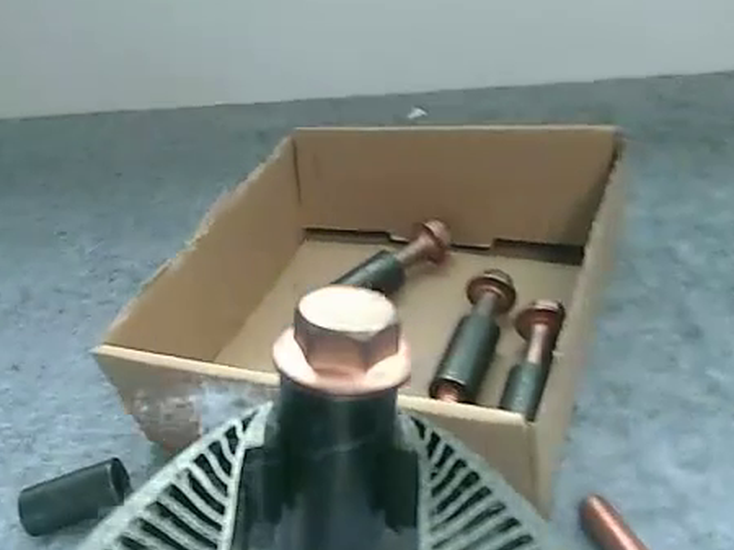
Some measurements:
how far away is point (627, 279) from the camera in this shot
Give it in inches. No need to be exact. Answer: 12 in.
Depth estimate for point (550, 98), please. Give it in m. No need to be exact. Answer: 0.43 m.
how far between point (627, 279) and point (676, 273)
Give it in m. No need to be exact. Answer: 0.02 m.
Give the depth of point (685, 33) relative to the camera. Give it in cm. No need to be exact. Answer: 40 cm.
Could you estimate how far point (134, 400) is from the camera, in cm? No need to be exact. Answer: 26 cm.
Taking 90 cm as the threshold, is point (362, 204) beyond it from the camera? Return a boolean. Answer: False
